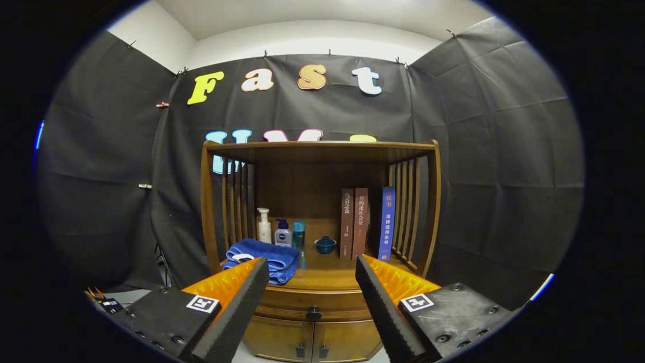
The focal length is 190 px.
Query: how far the spot at (390, 77) from the spot at (302, 293)
Report lengths in m. Answer in JSON.
Result: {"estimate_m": 1.631}
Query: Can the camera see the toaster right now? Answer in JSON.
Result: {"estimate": false}
Query: I wonder if the spot at (247, 132) is further away from the camera than the small teal lidded cup. Answer in JSON.
Result: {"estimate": true}
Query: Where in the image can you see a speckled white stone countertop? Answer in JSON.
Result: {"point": null}
Query: Locate the folded blue towel and estimate the distance from the camera (m). Answer in JSON.
Result: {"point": [281, 256], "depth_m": 0.454}
Query: Estimate the distance from the camera to the wooden cabinet located at (317, 219). Report lengths in m. Answer in JSON.
Result: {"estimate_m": 0.727}
Query: What is the Euclidean distance between the spot at (443, 201) and the spot at (430, 128) (m)? Answer in JSON.
Result: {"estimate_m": 0.548}
